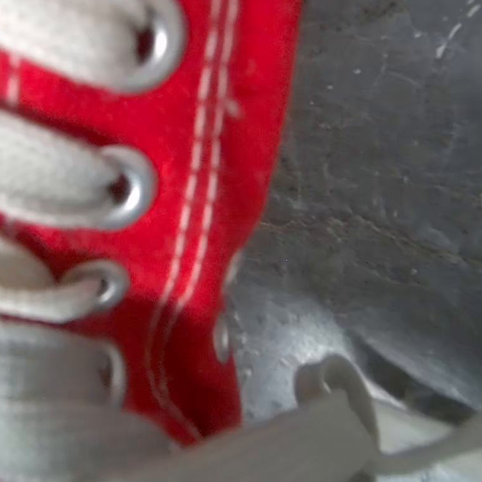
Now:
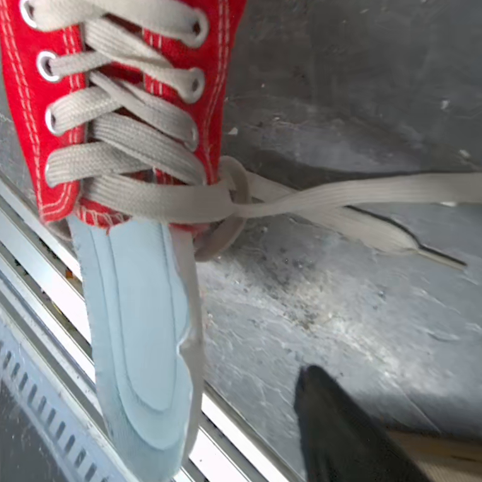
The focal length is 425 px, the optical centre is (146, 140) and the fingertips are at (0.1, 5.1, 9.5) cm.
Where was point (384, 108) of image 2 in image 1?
[398, 204]
